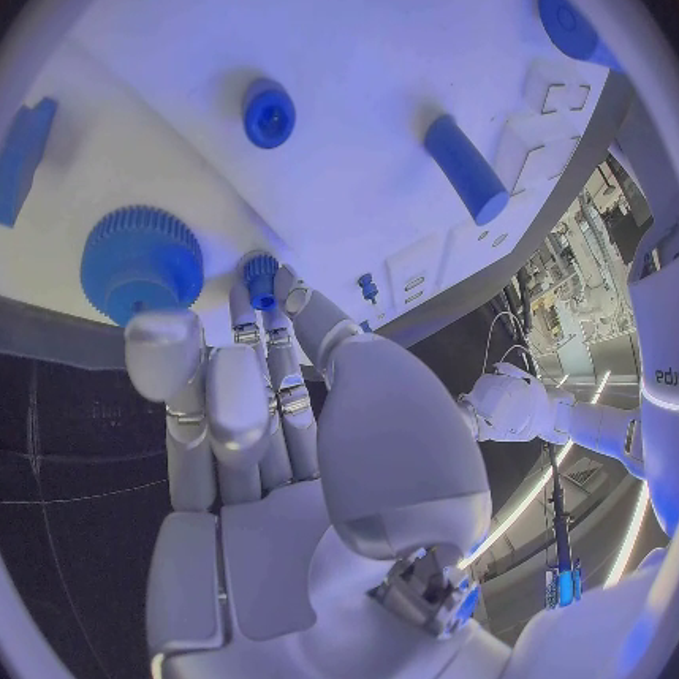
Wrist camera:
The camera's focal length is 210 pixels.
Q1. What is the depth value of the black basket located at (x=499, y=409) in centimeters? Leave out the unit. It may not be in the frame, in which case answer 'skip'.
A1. skip

Q2. Does the small blue peg located at (x=261, y=268) fall at a range of less than 8 cm from the camera? It may not be in the frame, in which case answer 'skip'.
A2. No

